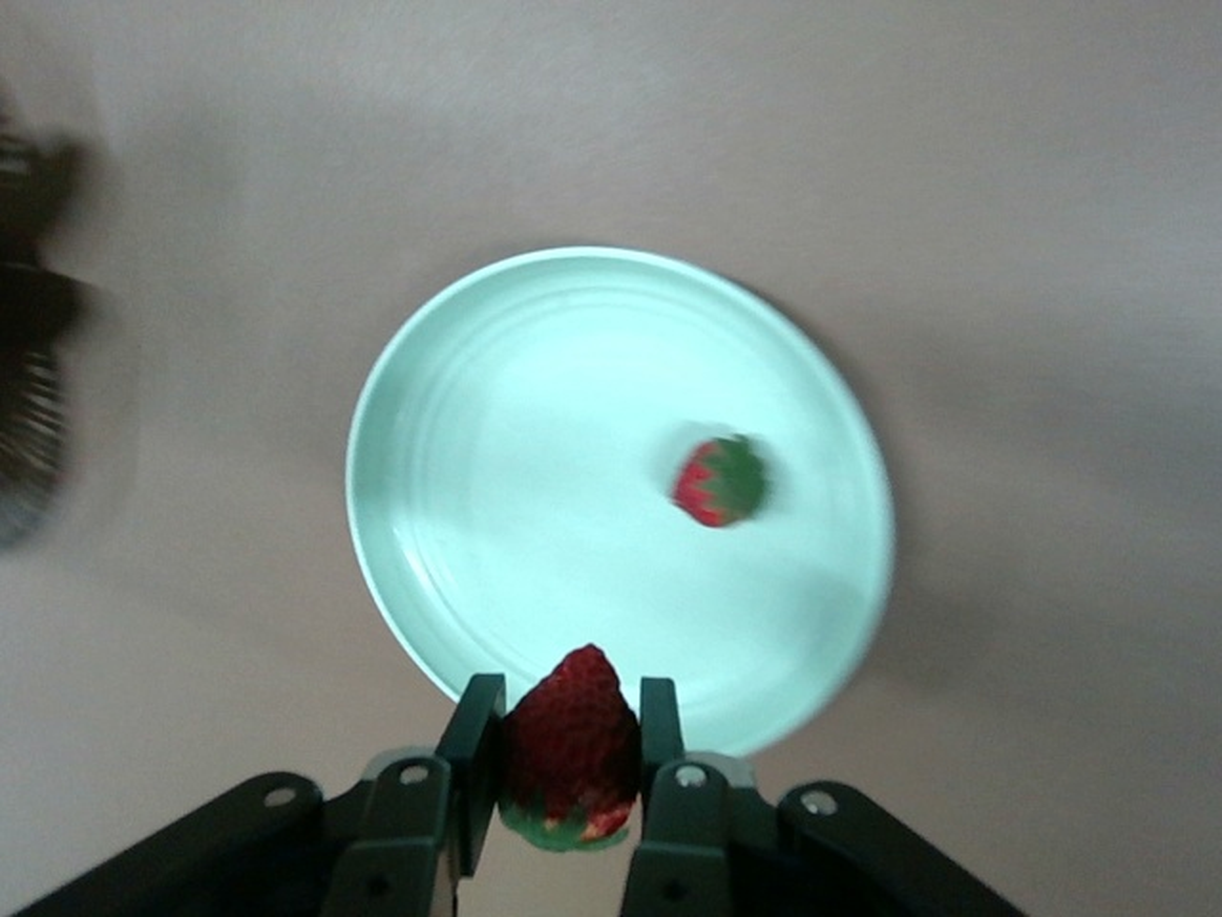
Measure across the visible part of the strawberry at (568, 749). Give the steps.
Physical span: about 3.8 cm
Edges: (568, 654), (568, 849)
Span in the image = 849 - 654 = 195 px
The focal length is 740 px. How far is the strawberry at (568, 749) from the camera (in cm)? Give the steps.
Distance = focal length * physical span / span in the image = 740 * 3.8 / 195 = 14.4 cm
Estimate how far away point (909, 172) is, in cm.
22.7
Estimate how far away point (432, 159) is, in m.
0.264
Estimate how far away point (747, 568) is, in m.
0.274
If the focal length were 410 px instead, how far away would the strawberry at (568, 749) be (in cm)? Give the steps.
Distance = focal length * physical span / span in the image = 410 * 3.8 / 195 = 8.0 cm
